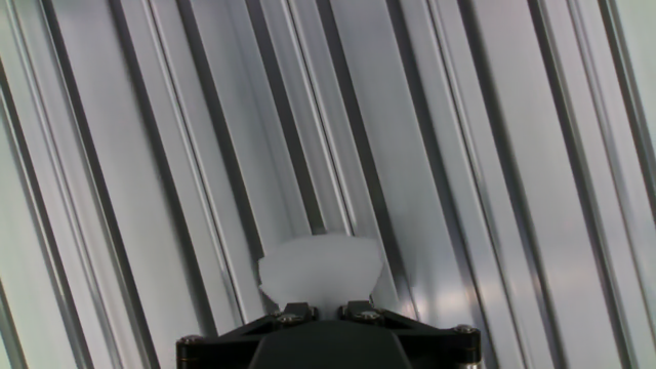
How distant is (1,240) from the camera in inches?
11.20

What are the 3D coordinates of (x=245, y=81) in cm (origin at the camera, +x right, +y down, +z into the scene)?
(-5.2, -6.6, 27.9)

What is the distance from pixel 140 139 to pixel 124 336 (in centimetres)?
12.1

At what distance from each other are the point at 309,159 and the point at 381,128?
0.048 m

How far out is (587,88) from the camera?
0.276 m

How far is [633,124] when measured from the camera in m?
0.277

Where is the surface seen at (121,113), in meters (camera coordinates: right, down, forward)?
(-0.127, -0.047, 0.281)

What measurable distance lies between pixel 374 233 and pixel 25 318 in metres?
0.222

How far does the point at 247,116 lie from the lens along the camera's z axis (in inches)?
11.00

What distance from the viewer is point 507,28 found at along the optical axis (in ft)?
0.901

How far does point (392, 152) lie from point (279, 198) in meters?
0.074

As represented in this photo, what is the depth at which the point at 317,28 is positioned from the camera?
0.276m

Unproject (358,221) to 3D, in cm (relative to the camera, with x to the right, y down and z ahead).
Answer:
(1.6, 1.9, 28.1)

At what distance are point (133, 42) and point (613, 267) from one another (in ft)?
1.047

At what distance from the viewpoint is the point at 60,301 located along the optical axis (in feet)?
0.935

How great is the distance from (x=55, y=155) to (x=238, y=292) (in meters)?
0.139

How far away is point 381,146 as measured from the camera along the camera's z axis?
0.915ft

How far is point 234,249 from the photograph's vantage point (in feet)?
0.928
